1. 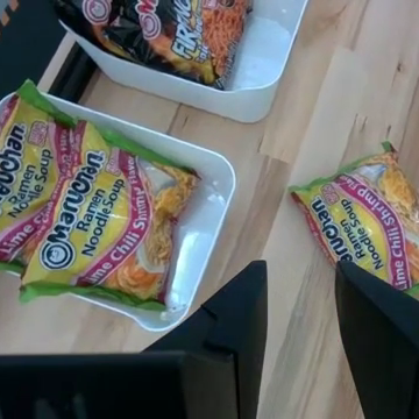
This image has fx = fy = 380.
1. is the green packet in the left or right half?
right
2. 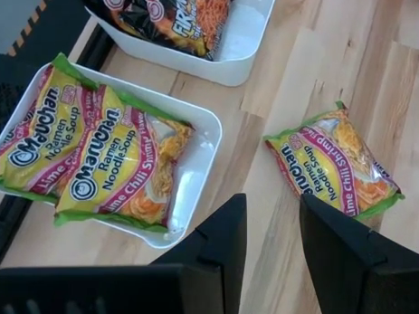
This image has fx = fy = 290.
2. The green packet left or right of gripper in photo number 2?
right
